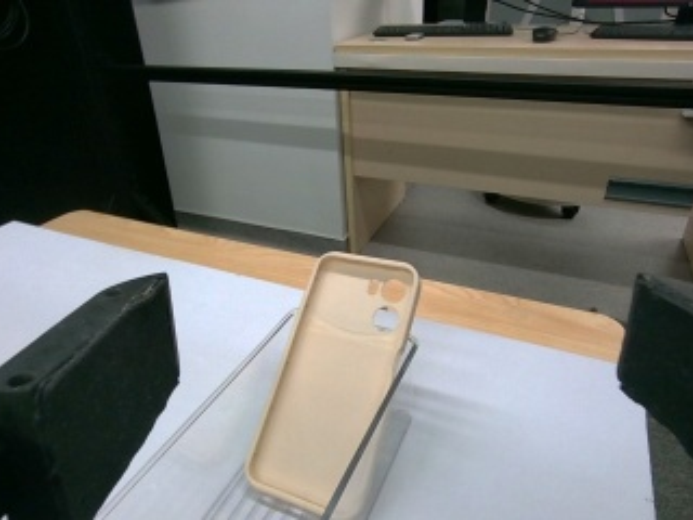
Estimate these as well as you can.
Q: Is it the case that the wooden desk at (590, 131) is closer to the camera than the phone case at (334, 399)? Return JSON.
A: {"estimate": false}
Q: Estimate the distance from the camera to pixel (351, 250). Report lengths in m. Return JSON.
A: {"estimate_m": 1.78}
Q: Estimate the distance from the camera to pixel (384, 209). Report lengths in m. Return JSON.
A: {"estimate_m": 1.98}
Q: Pixel (185, 486) nearer to the lens than pixel (618, 133)? Return JSON.
A: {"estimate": true}
Q: Checking: how far is pixel (581, 111) from my camera right now, in m? Return JSON.
A: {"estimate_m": 1.22}
Q: am i right that pixel (618, 412) is further from camera than pixel (124, 152)
Return JSON.
A: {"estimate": false}
Q: Determine the distance from pixel (618, 412) to the wooden desk at (590, 131). Report lengths in m. Return JSON.
A: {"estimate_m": 1.10}
Q: Now find how far the phone case at (334, 399) is from pixel (384, 209). Report lengths in m. Return JSON.
A: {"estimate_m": 1.71}
